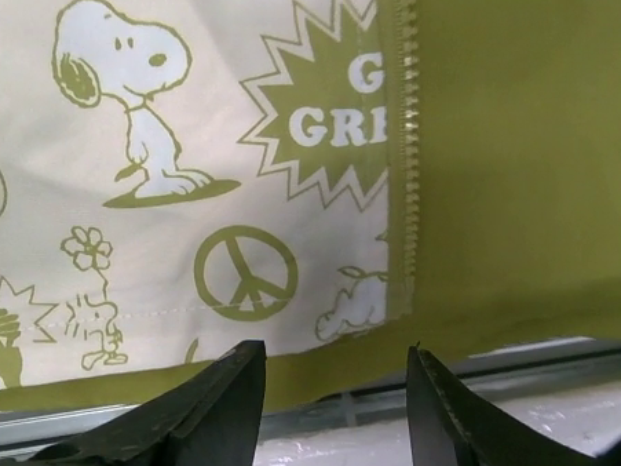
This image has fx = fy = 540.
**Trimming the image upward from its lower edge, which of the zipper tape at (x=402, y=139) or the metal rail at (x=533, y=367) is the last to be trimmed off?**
the zipper tape

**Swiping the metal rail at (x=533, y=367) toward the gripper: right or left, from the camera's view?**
left

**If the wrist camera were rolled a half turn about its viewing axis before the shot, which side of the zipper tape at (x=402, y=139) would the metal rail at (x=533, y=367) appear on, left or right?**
left

